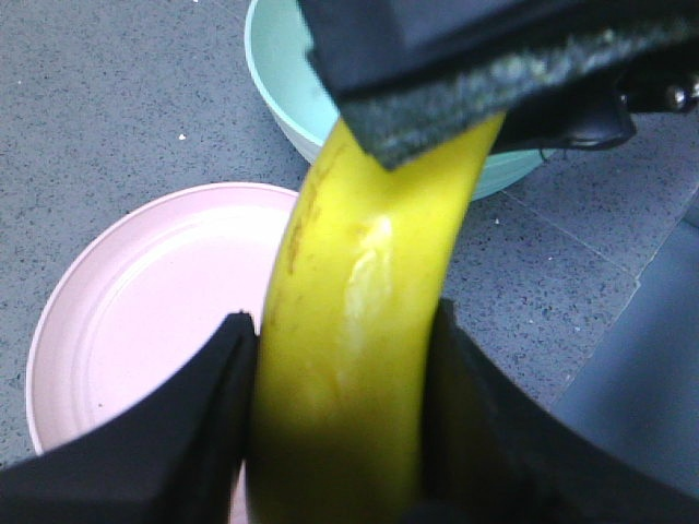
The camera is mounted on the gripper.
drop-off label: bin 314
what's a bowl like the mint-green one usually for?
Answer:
It's normally used to hold or serve food.
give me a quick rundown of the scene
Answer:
A dark gripper is holding a curved yellow object that looks like a banana, close to the camera. Behind it, a pale pink plate and a light mint-green bowl sit on a grey speckled surface. A plain blue-grey area shows at the lower right.
Which is farther out, the banana @ (359, 317) or the point at (563, 365)?
Answer:
The point at (563, 365).
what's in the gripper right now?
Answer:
A yellow, banana-like object
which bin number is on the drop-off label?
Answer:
The drop-off label says bin 314.
Does the camera see the point at (566, 312) from a shorter distance than the point at (351, 94)? Return a boolean.
Answer:
False
